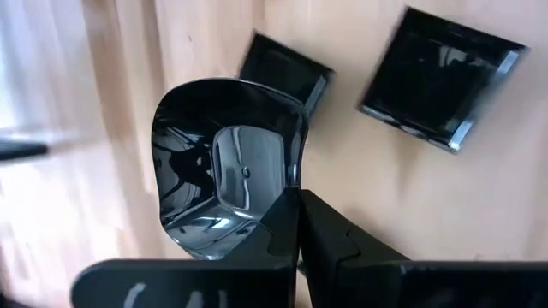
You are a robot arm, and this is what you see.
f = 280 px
A grasp on the square plate @ x=448, y=62 requires a jaw opening of about 62 millimetres.
The camera sees the square plate @ x=448, y=62 at a depth of 155 millimetres.
